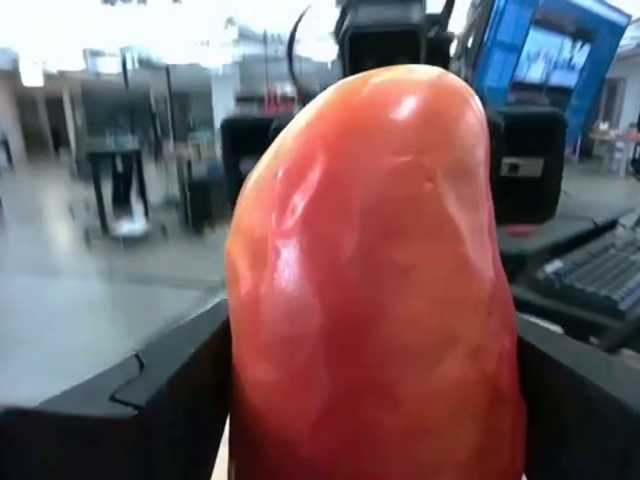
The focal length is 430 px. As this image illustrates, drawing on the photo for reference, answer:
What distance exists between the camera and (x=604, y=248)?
3.060ft

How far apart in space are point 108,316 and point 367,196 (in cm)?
303.7

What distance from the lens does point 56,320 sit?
2.696m

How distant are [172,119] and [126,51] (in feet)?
2.944

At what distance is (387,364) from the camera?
7.1cm

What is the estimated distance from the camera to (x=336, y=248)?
0.243 feet

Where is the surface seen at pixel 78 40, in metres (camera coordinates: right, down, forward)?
(-2.519, -2.074, 4.464)

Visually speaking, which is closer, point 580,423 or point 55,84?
point 580,423

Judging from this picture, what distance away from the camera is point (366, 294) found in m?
0.073

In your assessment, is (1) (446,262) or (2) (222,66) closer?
(1) (446,262)

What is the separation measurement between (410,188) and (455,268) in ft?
0.052

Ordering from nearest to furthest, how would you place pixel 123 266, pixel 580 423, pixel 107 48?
pixel 580 423, pixel 123 266, pixel 107 48

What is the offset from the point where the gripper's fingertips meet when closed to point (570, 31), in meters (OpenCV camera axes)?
(0.548, -0.486, 0.848)

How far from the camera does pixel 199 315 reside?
9.5 cm

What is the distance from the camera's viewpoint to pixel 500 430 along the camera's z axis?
0.245 feet

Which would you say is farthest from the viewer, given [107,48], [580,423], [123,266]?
[107,48]

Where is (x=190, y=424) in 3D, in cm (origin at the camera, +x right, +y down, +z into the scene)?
(-2.3, 3.2, 7.4)

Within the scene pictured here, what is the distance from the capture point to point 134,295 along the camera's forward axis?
3040mm

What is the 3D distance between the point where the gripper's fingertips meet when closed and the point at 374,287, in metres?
0.039

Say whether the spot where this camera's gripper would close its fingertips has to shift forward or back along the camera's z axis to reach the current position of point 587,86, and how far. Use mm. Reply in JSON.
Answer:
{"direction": "forward", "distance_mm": 1003}

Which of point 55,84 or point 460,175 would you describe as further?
point 55,84

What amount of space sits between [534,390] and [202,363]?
6.2 cm

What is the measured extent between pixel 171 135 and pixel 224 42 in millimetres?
1221

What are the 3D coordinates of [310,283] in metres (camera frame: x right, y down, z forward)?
(-0.002, 0.007, 0.074)

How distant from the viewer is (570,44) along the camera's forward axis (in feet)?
3.224

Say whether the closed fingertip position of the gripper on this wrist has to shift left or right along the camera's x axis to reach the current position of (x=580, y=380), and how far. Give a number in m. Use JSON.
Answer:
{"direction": "right", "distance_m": 0.031}

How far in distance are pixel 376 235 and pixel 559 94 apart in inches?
46.49
